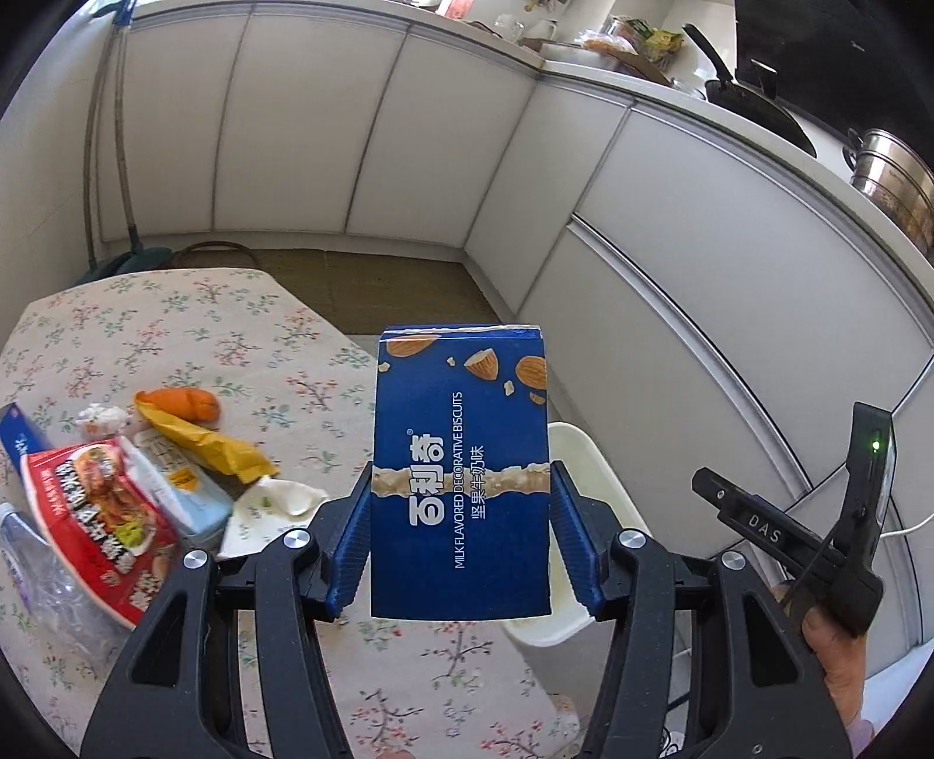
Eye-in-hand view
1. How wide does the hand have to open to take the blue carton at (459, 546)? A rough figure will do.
Best guess: 5cm.
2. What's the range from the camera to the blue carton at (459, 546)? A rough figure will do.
The blue carton at (459, 546) sits about 9cm away.
